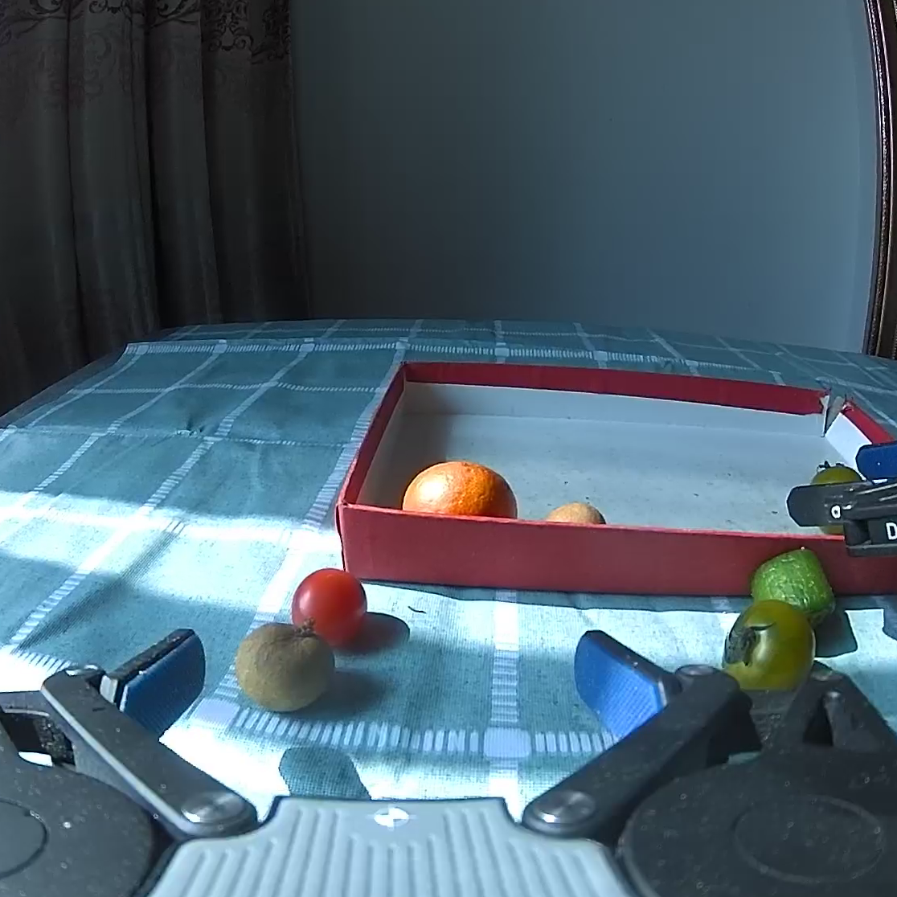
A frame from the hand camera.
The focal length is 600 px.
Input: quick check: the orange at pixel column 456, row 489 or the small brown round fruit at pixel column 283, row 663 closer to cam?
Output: The small brown round fruit.
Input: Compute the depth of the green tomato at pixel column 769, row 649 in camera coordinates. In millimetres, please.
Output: 155 millimetres.
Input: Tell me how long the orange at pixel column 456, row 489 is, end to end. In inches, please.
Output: 1.5 inches.
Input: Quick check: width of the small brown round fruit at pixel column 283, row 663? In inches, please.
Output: 1.2 inches.
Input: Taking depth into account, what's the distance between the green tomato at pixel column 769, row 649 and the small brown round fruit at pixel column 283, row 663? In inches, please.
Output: 5.9 inches.
